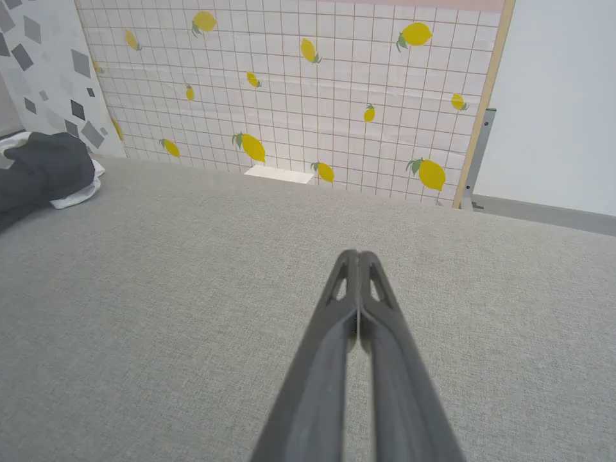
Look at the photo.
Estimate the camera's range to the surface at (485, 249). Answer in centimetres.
34.2 cm.

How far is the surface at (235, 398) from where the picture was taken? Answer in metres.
0.224 m.

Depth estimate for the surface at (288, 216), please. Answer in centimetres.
40.6 cm.

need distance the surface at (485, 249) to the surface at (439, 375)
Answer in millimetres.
182 mm.

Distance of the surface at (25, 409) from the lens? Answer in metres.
0.233 m.

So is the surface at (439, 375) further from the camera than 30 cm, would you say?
No.

